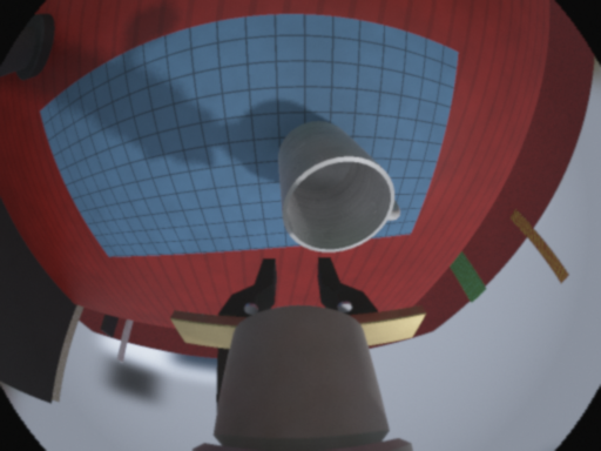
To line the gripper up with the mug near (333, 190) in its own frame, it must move 1.3 centimetres up.
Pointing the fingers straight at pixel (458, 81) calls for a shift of 19.1 centimetres to the right and 16.1 centimetres up.
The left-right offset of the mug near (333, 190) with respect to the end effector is 4.2 centimetres to the right.
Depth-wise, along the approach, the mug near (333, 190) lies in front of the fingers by 11.7 centimetres.
